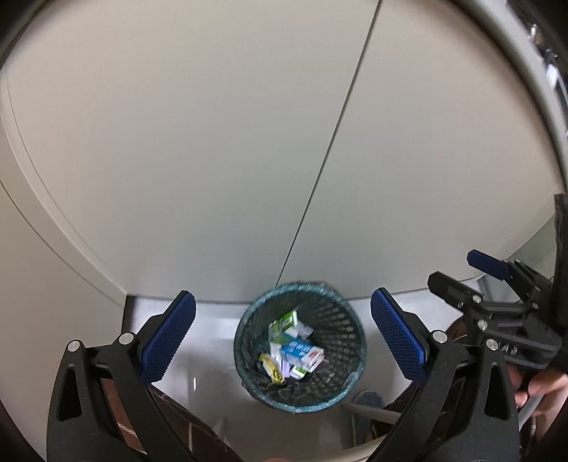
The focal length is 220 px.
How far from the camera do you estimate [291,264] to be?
0.398 m

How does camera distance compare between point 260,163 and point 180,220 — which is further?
point 180,220

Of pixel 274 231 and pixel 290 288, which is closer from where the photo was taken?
pixel 274 231

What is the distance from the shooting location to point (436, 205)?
27.9 cm

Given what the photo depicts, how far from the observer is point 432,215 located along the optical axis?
0.986ft

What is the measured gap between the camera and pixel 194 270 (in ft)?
1.286

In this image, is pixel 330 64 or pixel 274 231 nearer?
pixel 330 64

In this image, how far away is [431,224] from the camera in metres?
0.323

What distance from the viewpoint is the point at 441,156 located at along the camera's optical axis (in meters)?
0.201

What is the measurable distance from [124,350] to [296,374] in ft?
1.974

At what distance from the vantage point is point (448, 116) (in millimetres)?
156

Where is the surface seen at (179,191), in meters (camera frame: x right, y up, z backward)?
(-0.118, 0.049, -0.227)

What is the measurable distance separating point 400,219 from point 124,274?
564 millimetres

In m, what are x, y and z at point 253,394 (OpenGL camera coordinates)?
(-0.053, -0.296, -0.321)

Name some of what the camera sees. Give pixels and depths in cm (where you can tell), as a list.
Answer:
- green-and-white carton (284, 322): 56.7 cm
- dark mesh wastebasket (357, 338)
- yellow wrapper (272, 370): 49.8 cm
- blue-and-white carton (300, 352): 53.4 cm

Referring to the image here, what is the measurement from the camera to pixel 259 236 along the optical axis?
0.317 meters

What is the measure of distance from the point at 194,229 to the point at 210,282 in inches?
7.75

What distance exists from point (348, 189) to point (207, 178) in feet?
0.530
